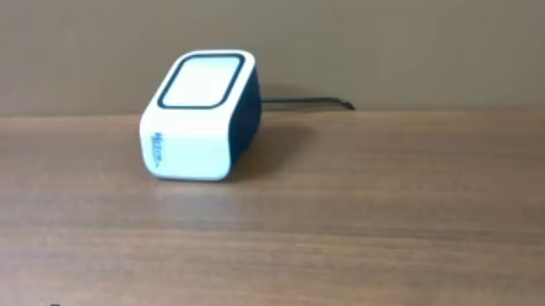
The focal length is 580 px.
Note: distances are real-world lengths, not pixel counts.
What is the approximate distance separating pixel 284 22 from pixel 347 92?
104 millimetres

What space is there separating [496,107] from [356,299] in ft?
1.06

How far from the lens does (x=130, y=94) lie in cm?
71.4

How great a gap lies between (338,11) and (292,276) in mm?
305

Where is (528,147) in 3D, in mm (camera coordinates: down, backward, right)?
(-5, -504, 236)

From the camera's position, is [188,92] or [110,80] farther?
[110,80]

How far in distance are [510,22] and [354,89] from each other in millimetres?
179

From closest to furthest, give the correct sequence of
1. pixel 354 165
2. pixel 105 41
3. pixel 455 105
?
pixel 354 165 < pixel 455 105 < pixel 105 41

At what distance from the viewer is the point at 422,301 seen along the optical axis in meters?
0.36

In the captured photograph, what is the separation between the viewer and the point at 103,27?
0.68m

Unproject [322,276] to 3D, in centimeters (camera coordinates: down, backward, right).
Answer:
(8.4, -39.5, 3.6)

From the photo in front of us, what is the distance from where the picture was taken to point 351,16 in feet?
1.93

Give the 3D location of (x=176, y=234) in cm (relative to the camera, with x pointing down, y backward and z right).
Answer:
(6.4, -47.4, -7.4)

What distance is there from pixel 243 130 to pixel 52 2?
0.30 metres

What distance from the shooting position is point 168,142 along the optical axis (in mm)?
534

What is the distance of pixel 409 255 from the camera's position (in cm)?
40.0

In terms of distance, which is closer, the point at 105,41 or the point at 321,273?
the point at 321,273

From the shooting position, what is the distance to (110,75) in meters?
0.71

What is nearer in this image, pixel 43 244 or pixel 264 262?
pixel 264 262

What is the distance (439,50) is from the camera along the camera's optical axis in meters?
0.58

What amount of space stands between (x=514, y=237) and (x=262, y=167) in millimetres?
244

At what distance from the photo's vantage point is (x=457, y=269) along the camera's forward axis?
0.38 metres

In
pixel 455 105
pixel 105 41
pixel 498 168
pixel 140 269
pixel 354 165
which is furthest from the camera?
pixel 105 41
